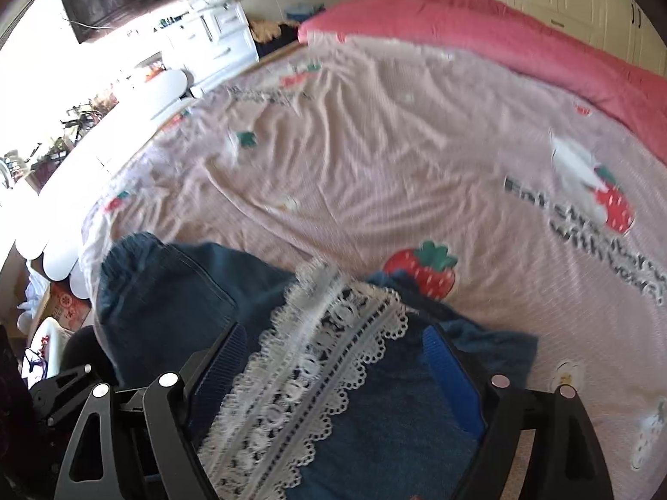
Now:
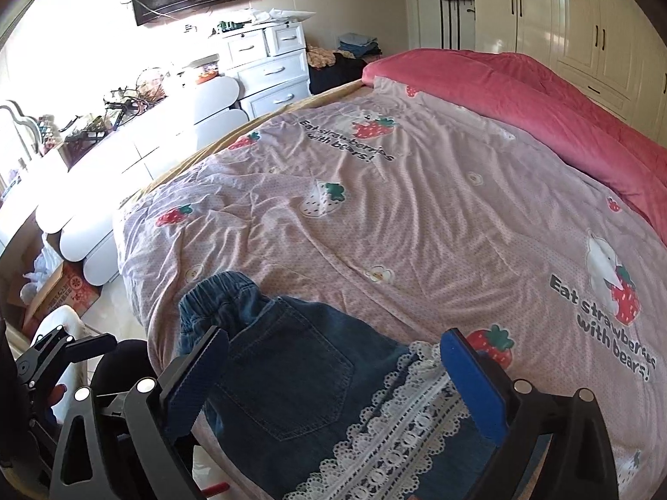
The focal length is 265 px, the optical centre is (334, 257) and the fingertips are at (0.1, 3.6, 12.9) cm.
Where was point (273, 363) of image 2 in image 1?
[168, 311]
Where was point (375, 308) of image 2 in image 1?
[273, 240]
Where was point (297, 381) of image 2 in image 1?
[188, 328]
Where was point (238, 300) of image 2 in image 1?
[137, 256]
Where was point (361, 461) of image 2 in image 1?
[239, 418]
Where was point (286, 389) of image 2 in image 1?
[177, 339]
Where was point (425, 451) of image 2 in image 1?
[320, 408]
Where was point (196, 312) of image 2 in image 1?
[107, 275]
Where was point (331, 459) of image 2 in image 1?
[218, 415]
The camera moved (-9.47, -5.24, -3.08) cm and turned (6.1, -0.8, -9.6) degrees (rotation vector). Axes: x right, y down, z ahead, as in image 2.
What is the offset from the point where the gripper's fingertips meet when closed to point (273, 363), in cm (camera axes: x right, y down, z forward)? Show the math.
In image 1: (168, 311)
Lens distortion: too large to triangulate
Depth ≈ 21.7 cm
Right of the camera ≈ -5.4 cm
Down from the camera ≈ 9.4 cm
Offset = (right, down, depth) - fingertips = (-5.4, 9.4, 21.7) - (0.1, 3.6, 12.9) = (-5.5, 5.8, 8.8) cm
Would the fingertips close on that exact spot? no
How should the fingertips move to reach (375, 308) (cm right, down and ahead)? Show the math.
In image 1: (273, 240)
Lens distortion: small
Without the rotation = (273, 240) rotated by (-6.1, 0.8, 9.6) degrees = (278, 259)
Parallax in x = 278 - 375 = -97 px
Pixels from centre = 278 - 334 = -56 px
Depth = (focal length · move right - pixels from centre · move ahead) / parallax = (265 · (-9.47) - (-56) · (-3.08)) / (-97) = (-2509.55 - 172.48) / (-97) = -2682.03 / (-97) = 27.6 cm
Right of the camera = (x - centre x) · depth / focal length = (375 - 334) · 27.6 / 265 = 4.3 cm
Down from the camera = (y - centre y) · depth / focal length = (308 - 257) · 27.6 / 265 = 5.3 cm
Offset = (right, down, depth) - fingertips = (4.3, 5.3, 27.6) - (0.1, 3.6, 12.9) = (4.2, 1.7, 14.7) cm
Would the fingertips close on that exact spot? no
